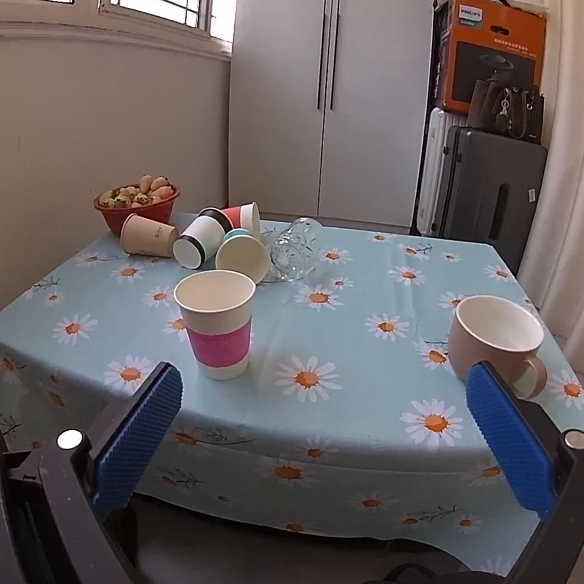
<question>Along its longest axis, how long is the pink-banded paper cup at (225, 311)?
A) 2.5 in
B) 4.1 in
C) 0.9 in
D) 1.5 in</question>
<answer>B)</answer>
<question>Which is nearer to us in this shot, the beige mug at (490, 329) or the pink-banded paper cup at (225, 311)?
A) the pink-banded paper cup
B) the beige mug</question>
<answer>A)</answer>
